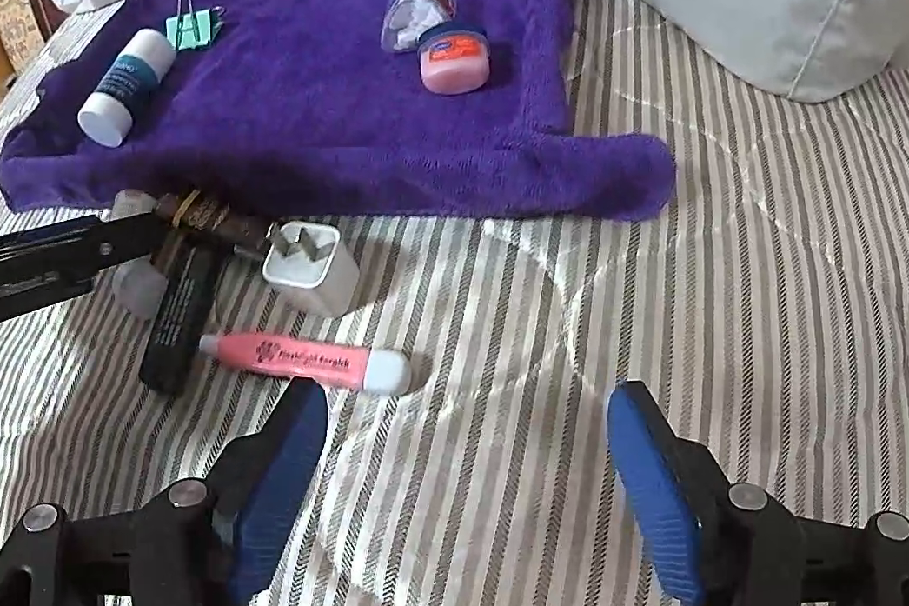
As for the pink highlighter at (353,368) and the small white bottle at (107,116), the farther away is the small white bottle.
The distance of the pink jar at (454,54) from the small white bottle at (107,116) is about 207 mm.
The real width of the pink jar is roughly 33 mm.
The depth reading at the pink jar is 245 mm.
